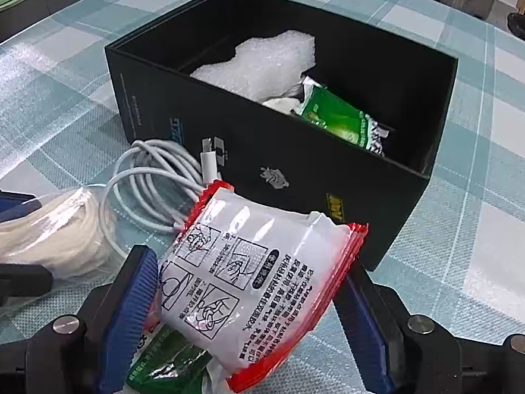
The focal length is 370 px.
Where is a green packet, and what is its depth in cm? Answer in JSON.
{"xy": [322, 108], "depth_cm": 20.8}
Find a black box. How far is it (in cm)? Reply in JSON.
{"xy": [279, 158], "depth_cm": 16.3}
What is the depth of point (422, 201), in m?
0.209
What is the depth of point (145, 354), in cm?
13.5
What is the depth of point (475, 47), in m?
0.367
